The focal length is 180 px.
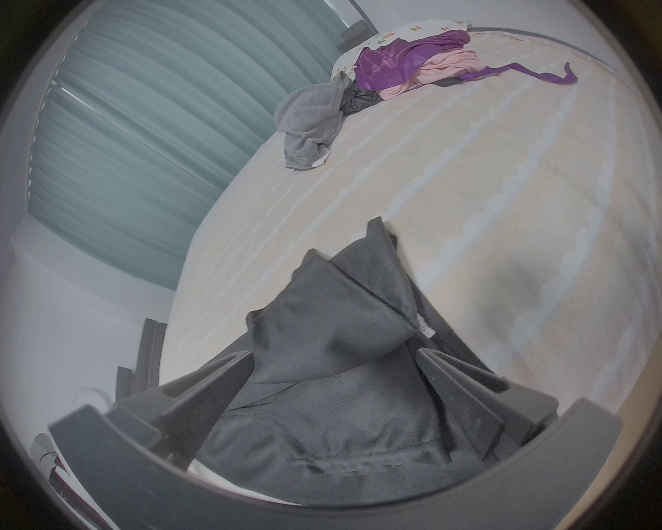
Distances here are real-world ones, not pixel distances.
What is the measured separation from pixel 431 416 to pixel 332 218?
0.722 ft

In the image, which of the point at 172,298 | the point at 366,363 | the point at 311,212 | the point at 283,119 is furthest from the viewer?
the point at 172,298

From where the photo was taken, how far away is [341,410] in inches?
4.62

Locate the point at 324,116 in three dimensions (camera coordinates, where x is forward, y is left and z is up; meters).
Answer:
(0.316, 0.013, 0.318)

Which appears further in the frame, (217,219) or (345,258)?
(217,219)

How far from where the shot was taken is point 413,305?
12.1 centimetres

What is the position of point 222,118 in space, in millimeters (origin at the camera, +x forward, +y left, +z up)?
(973, 814, 1099)

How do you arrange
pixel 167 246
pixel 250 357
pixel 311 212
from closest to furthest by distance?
pixel 250 357 < pixel 311 212 < pixel 167 246

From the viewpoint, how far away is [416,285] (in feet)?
0.438

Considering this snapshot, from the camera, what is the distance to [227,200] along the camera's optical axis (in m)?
0.771

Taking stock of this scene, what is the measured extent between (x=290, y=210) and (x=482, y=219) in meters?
0.276

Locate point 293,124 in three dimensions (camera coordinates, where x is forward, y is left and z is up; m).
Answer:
(0.294, 0.072, 0.278)

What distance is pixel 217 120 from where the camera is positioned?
0.970 meters

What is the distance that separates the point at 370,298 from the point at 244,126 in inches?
63.16

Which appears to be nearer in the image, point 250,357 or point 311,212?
point 250,357

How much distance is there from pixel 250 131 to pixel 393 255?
5.201 ft

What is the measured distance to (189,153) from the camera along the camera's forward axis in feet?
3.424

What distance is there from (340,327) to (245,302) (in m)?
0.197

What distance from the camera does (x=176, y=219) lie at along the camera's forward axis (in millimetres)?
1394

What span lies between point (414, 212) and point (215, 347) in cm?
38.7

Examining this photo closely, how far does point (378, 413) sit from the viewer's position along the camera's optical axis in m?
0.102

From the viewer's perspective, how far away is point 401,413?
0.093 m

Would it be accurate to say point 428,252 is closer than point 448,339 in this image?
No
